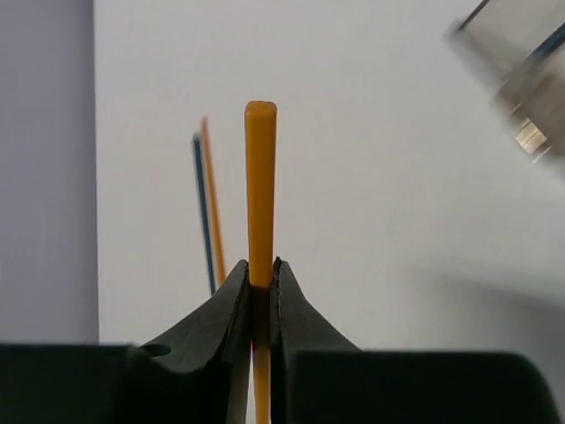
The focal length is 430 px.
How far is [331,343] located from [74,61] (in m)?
0.74

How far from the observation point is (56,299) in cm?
70.4

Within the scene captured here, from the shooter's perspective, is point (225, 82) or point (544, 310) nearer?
point (544, 310)

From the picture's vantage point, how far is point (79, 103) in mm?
700

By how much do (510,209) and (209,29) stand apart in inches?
12.76

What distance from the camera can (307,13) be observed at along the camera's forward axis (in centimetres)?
31.6

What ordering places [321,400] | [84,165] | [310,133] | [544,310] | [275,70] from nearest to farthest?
[321,400], [544,310], [310,133], [275,70], [84,165]

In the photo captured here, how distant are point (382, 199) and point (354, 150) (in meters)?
0.04

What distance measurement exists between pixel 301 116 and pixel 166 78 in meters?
0.23

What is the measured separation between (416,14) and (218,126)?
21.3cm

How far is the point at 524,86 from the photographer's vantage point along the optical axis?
16.1 cm

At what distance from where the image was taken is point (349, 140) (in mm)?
290

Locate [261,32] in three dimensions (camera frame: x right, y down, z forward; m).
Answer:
(-0.017, -0.146, 0.357)

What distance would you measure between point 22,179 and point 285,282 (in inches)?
26.52

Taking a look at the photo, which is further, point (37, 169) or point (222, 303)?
point (37, 169)

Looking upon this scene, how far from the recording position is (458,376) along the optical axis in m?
0.03

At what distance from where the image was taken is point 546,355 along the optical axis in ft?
0.66

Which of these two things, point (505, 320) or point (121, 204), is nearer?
point (505, 320)

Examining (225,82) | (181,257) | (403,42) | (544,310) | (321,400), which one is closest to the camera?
(321,400)

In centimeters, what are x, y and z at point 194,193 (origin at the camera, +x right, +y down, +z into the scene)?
(-9.1, -1.9, 44.8)

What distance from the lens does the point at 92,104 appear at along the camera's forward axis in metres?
0.71

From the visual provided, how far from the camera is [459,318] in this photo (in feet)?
0.77

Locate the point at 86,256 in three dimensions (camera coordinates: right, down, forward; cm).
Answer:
(-33.1, 7.5, 72.8)
